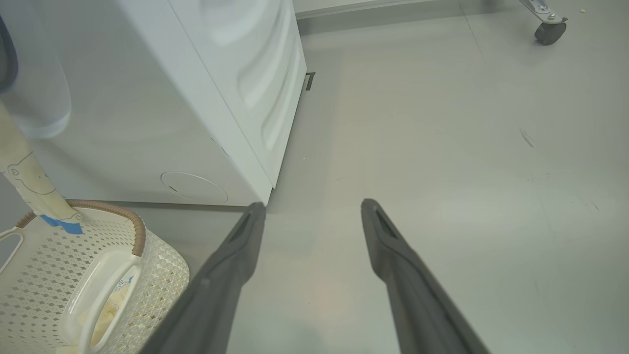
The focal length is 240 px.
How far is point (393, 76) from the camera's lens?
2.069 feet

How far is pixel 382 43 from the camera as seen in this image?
0.730 metres

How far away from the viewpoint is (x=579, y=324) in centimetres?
28.3

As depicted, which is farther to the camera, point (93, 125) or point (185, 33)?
point (93, 125)

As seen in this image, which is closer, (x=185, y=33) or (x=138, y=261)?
(x=185, y=33)

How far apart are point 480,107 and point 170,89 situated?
575 millimetres

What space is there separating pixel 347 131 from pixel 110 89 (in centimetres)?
41.5

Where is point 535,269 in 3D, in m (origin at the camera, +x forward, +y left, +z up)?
(0.329, -0.309, -0.132)

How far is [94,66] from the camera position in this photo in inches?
8.45

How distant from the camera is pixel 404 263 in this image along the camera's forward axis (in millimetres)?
79

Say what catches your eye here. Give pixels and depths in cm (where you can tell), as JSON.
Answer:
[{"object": "clear bulge", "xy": [35, 98]}, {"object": "caster wheel", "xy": [547, 31], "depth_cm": 57.3}, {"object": "basket", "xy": [44, 265], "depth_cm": 40.2}]

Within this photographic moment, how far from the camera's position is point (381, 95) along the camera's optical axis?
595mm

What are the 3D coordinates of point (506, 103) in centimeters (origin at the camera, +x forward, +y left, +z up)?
(50.9, -41.0, 15.3)

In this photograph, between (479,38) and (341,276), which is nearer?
(341,276)

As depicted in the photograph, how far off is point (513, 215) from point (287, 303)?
0.378m

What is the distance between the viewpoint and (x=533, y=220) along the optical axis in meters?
0.367

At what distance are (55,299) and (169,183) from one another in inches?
12.48

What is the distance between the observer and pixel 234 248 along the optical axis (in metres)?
0.084
